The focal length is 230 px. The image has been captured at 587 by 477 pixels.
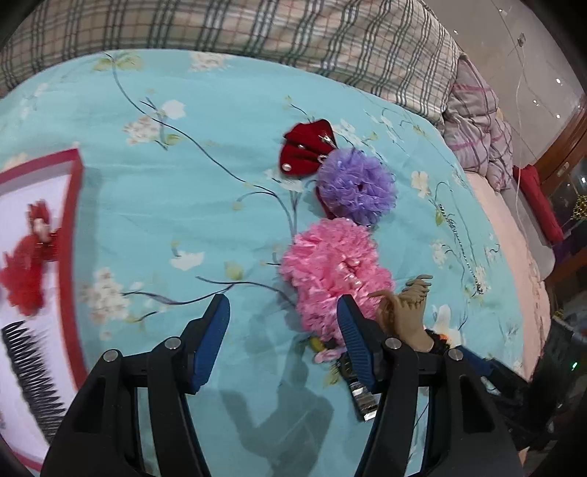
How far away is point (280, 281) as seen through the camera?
184 mm

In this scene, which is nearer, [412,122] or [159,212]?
[159,212]

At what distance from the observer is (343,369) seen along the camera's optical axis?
0.158 metres

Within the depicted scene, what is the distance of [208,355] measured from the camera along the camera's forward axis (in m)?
0.078

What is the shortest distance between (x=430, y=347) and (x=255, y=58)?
0.452 m

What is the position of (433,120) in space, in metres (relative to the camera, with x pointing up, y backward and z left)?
(0.336, -0.464, -0.420)

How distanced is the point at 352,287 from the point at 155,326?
5.76 inches

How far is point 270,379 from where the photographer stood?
147 millimetres

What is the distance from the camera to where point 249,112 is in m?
0.242

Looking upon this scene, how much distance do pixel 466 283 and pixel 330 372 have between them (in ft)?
0.816

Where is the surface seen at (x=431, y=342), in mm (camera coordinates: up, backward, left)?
(-87, -149, -128)

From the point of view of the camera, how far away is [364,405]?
0.135 meters

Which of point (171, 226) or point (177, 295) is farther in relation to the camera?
point (171, 226)

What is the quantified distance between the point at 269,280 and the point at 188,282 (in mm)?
65

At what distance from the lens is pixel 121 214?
0.164 metres

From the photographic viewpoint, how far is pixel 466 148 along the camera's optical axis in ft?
1.585

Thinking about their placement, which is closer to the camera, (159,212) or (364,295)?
(364,295)

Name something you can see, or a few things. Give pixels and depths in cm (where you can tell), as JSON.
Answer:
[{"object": "black comb", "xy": [32, 378]}, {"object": "red hair flower", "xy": [26, 268]}, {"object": "red velvet bow", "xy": [304, 150], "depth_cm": 23.0}]
